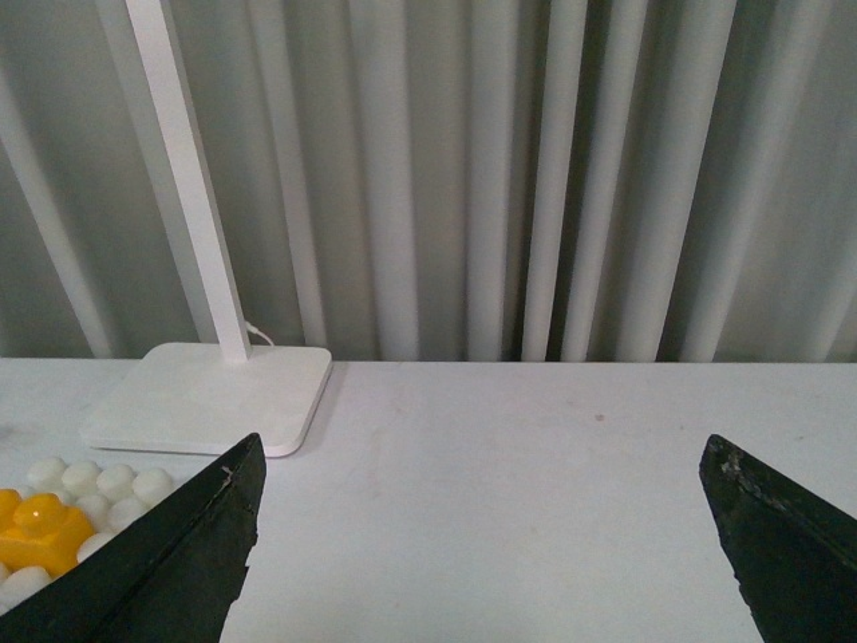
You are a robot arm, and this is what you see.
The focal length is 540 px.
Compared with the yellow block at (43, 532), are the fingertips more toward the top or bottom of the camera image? top
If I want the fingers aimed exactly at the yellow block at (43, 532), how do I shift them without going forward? 26.0 cm to the left; 21.8 cm down
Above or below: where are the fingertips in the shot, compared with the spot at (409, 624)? above
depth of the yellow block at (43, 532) 34.4 cm
